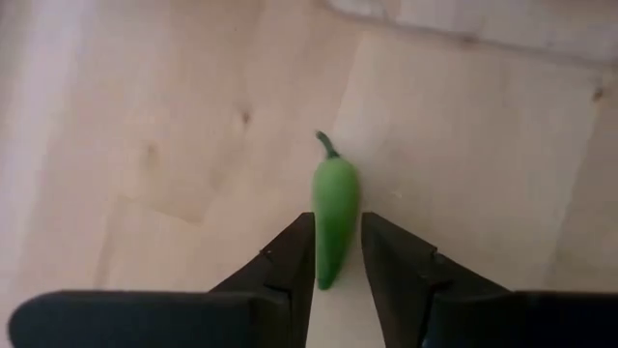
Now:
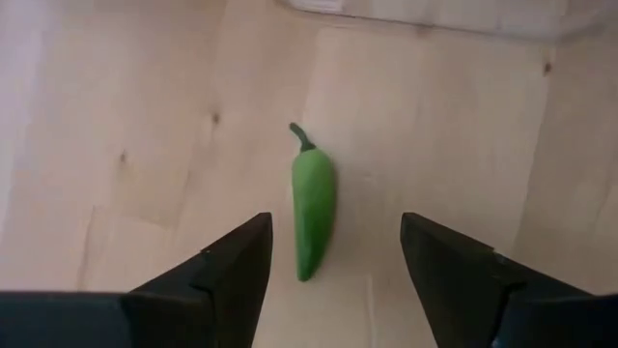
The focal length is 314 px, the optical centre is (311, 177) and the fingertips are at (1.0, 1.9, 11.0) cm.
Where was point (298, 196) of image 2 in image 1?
[319, 205]
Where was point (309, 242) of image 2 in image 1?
[330, 250]
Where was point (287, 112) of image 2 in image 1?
[319, 116]
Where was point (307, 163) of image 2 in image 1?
[330, 172]
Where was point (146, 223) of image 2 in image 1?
[170, 218]
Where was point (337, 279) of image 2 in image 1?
[356, 291]
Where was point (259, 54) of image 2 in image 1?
[294, 56]
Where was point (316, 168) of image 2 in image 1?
[338, 178]
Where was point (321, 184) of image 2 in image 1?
[342, 194]
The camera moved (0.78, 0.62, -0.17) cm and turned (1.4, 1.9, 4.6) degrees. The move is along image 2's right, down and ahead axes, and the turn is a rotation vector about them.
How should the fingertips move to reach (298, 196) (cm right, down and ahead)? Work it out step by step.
In image 1: (319, 205)
Lens distortion: small
Without the rotation = (319, 205) rotated by (-1.4, -1.9, -4.6) degrees = (311, 212)
Parallax in y = 212 - 196 = 16 px
Pixels from centre = 212 - 177 = 35 px
Depth = (focal length · move down - pixels from centre · move ahead) / parallax = (314 · 0.62 - 35 · (-0.17)) / 16 = (194.68 - (-5.95)) / 16 = 200.63 / 16 = 12.5 cm
Right of the camera = (x - centre x) · depth / focal length = (298 - 311) · 12.5 / 314 = -0.5 cm
Down from the camera = (y - centre y) · depth / focal length = (196 - 177) · 12.5 / 314 = 0.8 cm
From the fingertips = (right, down, depth) - fingertips = (-0.5, 0.8, 12.5) - (1.0, 1.9, 11.0) = (-1.5, -1.1, 1.5) cm
Between the fingers? no
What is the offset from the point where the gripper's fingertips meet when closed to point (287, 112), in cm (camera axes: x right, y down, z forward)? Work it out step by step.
In image 1: (319, 116)
Lens distortion: small
Without the rotation = (319, 116) rotated by (-1.4, -1.9, -4.6) degrees = (304, 124)
Parallax in x = 304 - 287 = 17 px
Pixels from centre = 304 - 311 = -7 px
Depth = (focal length · move right - pixels from centre · move ahead) / parallax = (314 · 0.78 - (-7) · (-0.17)) / 17 = (244.92 - 1.19) / 17 = 243.73 / 17 = 14.3 cm
Right of the camera = (x - centre x) · depth / focal length = (287 - 311) · 14.3 / 314 = -1.1 cm
Down from the camera = (y - centre y) · depth / focal length = (112 - 177) · 14.3 / 314 = -3.0 cm
From the fingertips = (right, down, depth) - fingertips = (-1.1, -3.0, 14.3) - (1.0, 1.9, 11.0) = (-2.1, -4.9, 3.3) cm
Between the fingers? no
